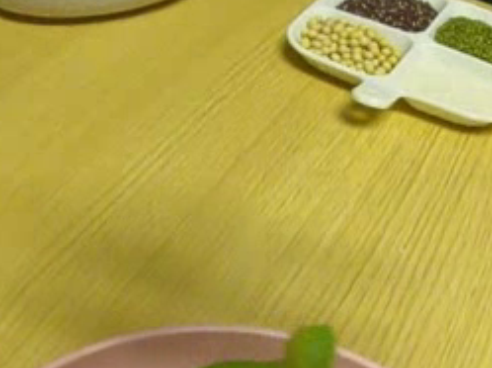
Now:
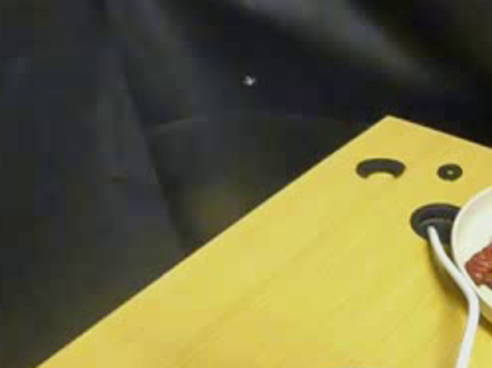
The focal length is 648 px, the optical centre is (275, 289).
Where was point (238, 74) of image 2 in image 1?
out of view
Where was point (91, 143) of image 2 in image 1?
out of view
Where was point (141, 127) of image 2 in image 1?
out of view
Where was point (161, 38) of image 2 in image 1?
out of view
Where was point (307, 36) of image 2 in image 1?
out of view
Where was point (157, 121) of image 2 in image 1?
out of view
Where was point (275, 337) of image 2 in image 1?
out of view
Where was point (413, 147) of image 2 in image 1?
out of view
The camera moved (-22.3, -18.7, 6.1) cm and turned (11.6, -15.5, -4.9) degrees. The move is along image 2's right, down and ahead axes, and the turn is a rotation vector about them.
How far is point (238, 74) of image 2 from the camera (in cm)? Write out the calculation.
Same point in image 1: out of view, so can't triangulate
Depth ≈ 81.6 cm
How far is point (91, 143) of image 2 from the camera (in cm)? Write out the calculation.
Same point in image 1: out of view, so can't triangulate
Depth ≈ 79.5 cm
